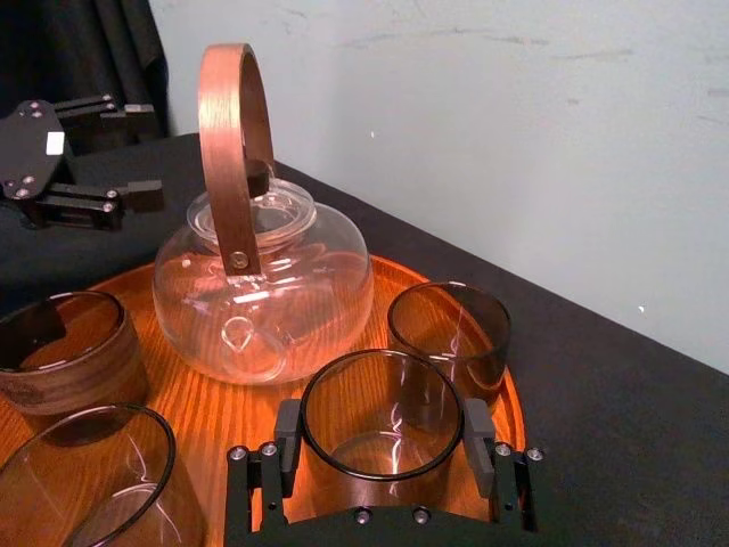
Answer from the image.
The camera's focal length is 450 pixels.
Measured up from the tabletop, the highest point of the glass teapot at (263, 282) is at 181 mm.
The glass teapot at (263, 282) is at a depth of 242 mm.
